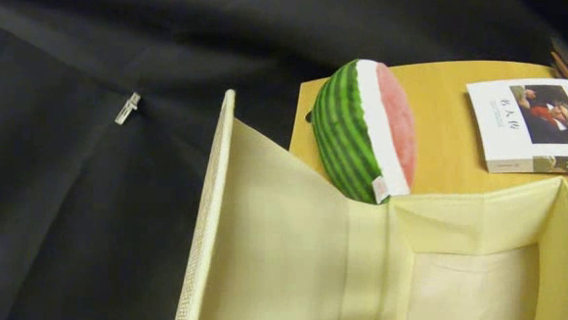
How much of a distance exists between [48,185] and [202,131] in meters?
0.47

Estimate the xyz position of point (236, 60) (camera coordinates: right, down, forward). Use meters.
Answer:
(-0.096, -0.287, 0.768)

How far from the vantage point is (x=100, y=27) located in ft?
2.12

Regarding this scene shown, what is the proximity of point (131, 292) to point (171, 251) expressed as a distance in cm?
17.9

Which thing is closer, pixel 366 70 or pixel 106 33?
pixel 366 70

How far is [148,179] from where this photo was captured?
2.664ft

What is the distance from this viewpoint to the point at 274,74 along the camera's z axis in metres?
0.80

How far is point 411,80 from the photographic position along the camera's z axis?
626mm

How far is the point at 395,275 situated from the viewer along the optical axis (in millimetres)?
291

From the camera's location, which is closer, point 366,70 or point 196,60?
point 366,70

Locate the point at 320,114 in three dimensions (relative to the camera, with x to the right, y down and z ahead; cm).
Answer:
(6.4, -8.6, 53.3)

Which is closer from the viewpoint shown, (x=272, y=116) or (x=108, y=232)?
(x=108, y=232)

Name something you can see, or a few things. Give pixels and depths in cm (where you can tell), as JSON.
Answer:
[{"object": "watermelon-slice plush", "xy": [356, 133], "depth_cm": 45.3}, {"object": "book", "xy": [537, 126]}, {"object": "light wooden table", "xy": [449, 138]}, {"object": "storage box", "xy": [556, 304]}]

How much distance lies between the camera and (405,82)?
632 mm

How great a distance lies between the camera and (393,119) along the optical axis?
0.44 m

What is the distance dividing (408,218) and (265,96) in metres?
0.63

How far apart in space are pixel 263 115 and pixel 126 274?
2.055 feet

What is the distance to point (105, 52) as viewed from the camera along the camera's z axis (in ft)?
2.33
